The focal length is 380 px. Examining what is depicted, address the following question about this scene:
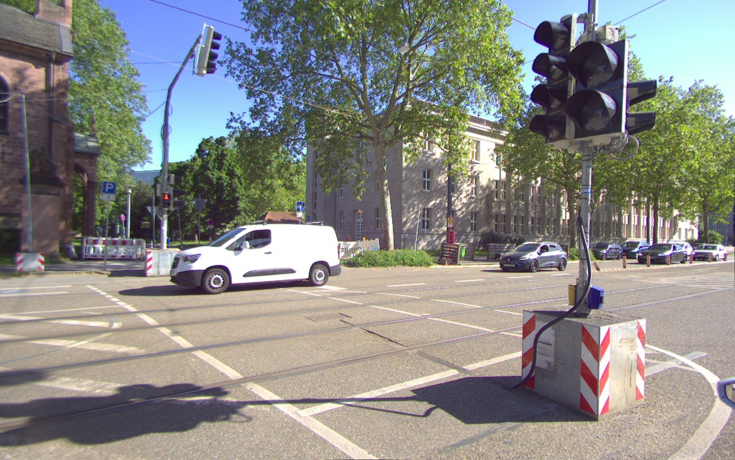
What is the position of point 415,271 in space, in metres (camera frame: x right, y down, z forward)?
(2.00, 1.62, 16.50)

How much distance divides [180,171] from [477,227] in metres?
41.2

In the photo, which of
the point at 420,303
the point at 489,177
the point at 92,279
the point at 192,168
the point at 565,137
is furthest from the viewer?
the point at 192,168

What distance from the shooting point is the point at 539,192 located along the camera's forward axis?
150 ft

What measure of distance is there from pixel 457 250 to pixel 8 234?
2236 cm

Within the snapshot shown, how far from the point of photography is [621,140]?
3.30 m

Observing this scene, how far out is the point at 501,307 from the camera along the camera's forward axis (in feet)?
26.7

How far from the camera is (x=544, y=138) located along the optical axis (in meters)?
3.65

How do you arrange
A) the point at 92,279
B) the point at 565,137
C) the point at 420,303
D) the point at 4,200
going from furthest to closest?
1. the point at 4,200
2. the point at 92,279
3. the point at 420,303
4. the point at 565,137

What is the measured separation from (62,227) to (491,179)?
35.7m

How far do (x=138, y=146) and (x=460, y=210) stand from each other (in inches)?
1331

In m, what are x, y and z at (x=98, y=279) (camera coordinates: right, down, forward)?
(-9.25, 1.53, 12.85)

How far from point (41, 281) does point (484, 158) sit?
3657cm

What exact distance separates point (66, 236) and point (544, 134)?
22.2 metres

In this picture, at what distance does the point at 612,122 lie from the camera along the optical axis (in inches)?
124

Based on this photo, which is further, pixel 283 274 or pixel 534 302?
pixel 283 274

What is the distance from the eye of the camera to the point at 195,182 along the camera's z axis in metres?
47.4

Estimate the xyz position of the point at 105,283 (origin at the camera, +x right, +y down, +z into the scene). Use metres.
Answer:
(-8.38, 1.53, 11.92)

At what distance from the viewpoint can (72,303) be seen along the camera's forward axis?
790cm

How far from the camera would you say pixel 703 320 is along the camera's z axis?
7039mm

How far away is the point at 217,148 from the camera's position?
159ft

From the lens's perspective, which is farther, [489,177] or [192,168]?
[192,168]

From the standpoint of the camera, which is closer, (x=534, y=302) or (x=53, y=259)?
(x=534, y=302)
